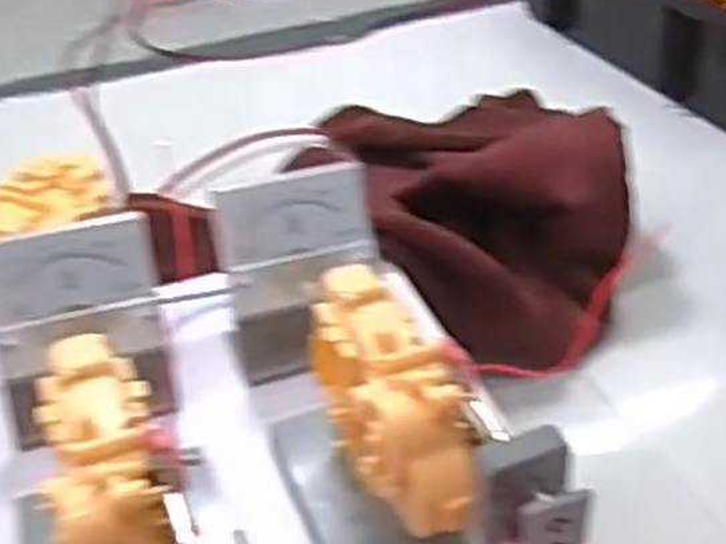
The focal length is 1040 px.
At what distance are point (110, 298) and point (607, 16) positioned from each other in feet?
1.779

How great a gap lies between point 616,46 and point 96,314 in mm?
553

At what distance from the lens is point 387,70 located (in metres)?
0.822

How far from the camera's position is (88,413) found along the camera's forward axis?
0.321 metres

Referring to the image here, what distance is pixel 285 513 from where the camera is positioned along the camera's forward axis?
384 millimetres

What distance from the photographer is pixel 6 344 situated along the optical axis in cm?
39.4

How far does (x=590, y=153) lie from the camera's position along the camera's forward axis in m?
0.547

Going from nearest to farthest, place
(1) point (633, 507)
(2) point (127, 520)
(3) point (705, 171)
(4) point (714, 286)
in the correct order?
1. (2) point (127, 520)
2. (1) point (633, 507)
3. (4) point (714, 286)
4. (3) point (705, 171)

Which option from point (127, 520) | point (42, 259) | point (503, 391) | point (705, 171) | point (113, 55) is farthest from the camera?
point (113, 55)

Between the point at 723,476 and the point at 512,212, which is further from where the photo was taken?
the point at 512,212

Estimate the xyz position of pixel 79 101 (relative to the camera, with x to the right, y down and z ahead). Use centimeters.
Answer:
(-21.4, -12.9, 79.4)

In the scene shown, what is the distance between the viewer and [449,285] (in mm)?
508

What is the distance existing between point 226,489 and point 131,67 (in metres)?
0.541

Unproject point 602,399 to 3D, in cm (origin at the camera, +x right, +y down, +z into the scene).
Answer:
(12.1, 6.4, 52.0)

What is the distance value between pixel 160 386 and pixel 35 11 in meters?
0.704

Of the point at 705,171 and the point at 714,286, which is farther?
the point at 705,171

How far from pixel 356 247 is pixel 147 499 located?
0.174 meters

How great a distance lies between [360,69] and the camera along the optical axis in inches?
32.63

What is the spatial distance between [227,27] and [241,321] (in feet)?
1.742

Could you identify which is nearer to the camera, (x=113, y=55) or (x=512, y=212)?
(x=512, y=212)

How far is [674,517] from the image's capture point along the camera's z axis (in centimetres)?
46.6

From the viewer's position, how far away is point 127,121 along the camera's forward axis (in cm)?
76.8

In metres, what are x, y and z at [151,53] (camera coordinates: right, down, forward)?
(-0.176, -0.183, 0.869)
